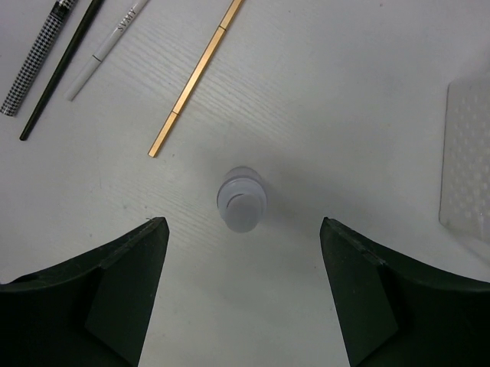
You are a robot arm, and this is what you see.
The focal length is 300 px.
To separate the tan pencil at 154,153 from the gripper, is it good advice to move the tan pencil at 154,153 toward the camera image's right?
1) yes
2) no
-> 2) no
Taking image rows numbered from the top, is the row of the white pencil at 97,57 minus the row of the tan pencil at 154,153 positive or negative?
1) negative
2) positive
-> 1) negative
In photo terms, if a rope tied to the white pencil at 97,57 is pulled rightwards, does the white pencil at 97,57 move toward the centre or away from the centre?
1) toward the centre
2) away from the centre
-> 1) toward the centre
